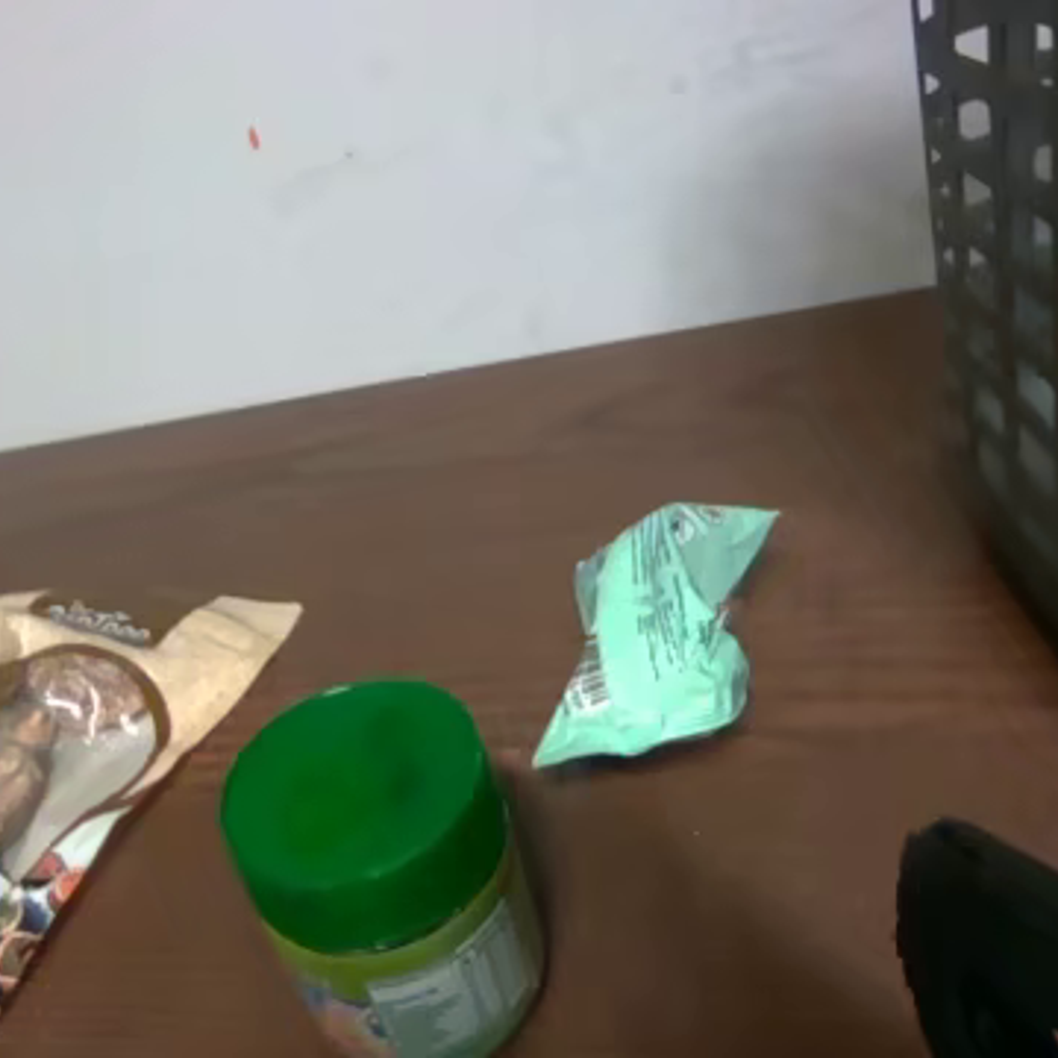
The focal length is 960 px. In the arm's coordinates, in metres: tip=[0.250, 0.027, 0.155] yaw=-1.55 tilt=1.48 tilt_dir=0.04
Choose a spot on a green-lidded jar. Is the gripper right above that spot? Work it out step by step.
Green-lidded jar: pixel (368, 853)
Spot straight below the gripper: below the image
Gap right in the image ≈ -0.034 m
Gap up in the image ≈ 0.077 m
Image right, in the arm's axes = (cos(yaw), sin(yaw)) = (cos(-1.55), sin(-1.55)) = (0.021, -1.000)
Image up, in the arm's axes = (-sin(yaw), cos(yaw)) = (1.000, 0.021)
Move = gap right × image right + gap up × image up = -0.034 × (0.021, -1.000) + 0.077 × (1.000, 0.021) = (0.076, 0.036) m
Goal = tip + move = (0.250, 0.027) + (0.076, 0.036) = (0.326, 0.063) m
Length of the move = √(0.076² + 0.036²) = 0.084 m
Lined up (within 0.02 m)? 0.084 ≥ 0.02, so no
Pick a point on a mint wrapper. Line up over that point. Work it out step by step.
Mint wrapper: pixel (662, 633)
Spot straight below the gripper: below the image
Gap right in the image ≈ 0.046 m
Gap up in the image ≈ 0.173 m
Image right, in the arm's axes = (cos(yaw), sin(yaw)) = (cos(-1.55), sin(-1.55)) = (0.021, -1.000)
Image up, in the arm's axes = (-sin(yaw), cos(yaw)) = (1.000, 0.021)
Move = gap right × image right + gap up × image up = 0.046 × (0.021, -1.000) + 0.173 × (1.000, 0.021) = (0.174, -0.042) m
Goal = tip + move = (0.250, 0.027) + (0.174, -0.042) = (0.424, -0.015) m
Length of the move = √(0.174² + (-0.042)²) = 0.179 m
Already lined up (within 0.02 m)? 0.179 ≥ 0.02, so no
